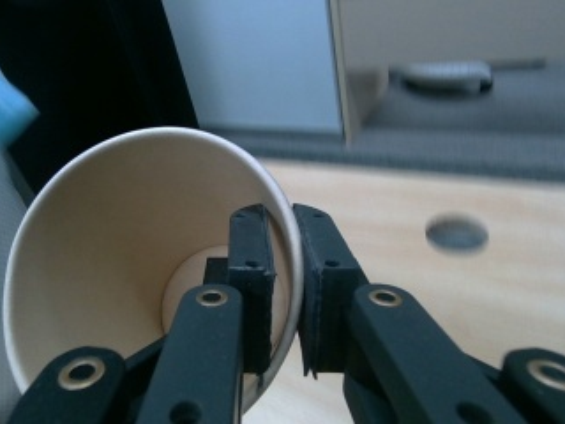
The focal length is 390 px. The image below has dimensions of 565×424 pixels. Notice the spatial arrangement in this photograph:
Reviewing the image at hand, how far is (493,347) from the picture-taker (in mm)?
273

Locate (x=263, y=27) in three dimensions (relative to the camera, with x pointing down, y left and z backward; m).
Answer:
(-0.725, 0.075, -1.501)

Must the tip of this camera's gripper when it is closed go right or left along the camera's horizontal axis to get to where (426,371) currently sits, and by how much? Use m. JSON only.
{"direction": "right", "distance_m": 0.022}

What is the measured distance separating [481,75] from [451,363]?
6.528 feet

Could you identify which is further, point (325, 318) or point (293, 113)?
point (293, 113)

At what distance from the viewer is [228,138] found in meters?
1.948

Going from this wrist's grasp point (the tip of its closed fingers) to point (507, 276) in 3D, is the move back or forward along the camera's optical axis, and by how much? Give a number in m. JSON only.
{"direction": "forward", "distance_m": 0.203}

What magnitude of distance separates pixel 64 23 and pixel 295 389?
1589 mm

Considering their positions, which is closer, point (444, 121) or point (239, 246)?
point (239, 246)

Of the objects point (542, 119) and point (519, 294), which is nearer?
point (519, 294)

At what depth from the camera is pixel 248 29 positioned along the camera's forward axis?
153.1 centimetres

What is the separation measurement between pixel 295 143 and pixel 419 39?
66.3cm

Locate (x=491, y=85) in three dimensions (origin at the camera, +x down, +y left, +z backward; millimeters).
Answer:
(-570, -935, -1820)

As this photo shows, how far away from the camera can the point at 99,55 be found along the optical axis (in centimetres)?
149.1

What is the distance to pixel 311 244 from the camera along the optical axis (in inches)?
3.41

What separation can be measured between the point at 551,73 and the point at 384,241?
1.901 metres

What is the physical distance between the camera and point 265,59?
1.587 metres

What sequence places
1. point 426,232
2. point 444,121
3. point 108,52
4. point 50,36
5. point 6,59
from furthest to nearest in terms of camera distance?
point 444,121 > point 108,52 > point 50,36 > point 6,59 > point 426,232

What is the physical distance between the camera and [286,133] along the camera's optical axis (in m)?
1.794

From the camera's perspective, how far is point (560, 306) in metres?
0.289

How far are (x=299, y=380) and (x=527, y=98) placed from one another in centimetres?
182.1

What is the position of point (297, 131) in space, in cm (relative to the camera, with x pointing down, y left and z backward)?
(-36.6, -6.4, -176.6)

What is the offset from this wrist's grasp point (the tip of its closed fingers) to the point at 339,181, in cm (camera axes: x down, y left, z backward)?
(-4.3, -6.8, -34.4)

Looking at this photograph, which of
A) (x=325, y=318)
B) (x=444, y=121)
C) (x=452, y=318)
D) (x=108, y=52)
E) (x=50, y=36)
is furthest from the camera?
(x=444, y=121)

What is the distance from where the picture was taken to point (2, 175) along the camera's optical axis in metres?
0.216

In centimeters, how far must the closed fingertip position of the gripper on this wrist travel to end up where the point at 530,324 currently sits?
25.2

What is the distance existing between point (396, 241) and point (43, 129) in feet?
4.794
